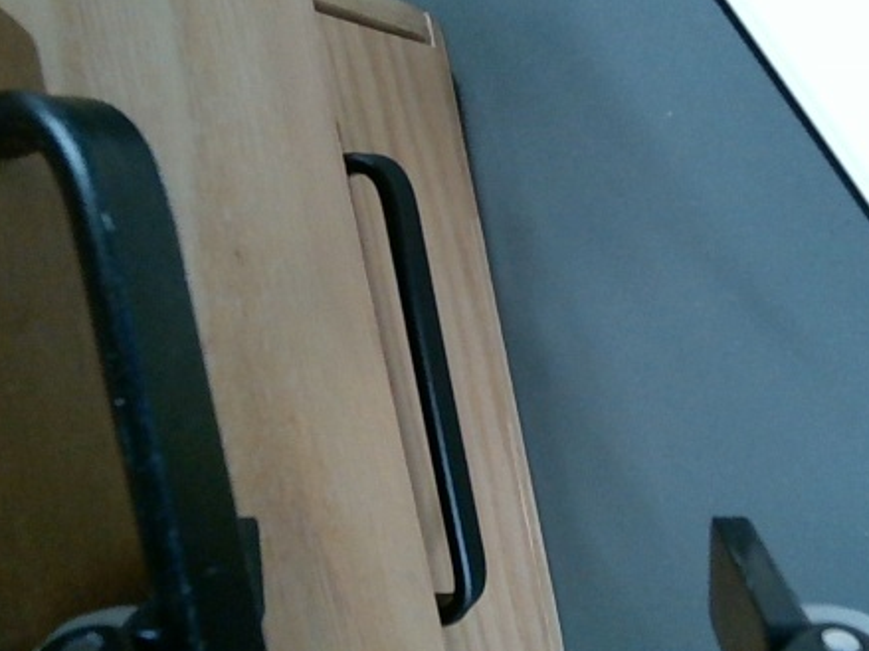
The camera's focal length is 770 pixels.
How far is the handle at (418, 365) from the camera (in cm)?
26.9
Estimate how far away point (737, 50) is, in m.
0.34
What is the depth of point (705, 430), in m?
0.36
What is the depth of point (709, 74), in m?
0.34
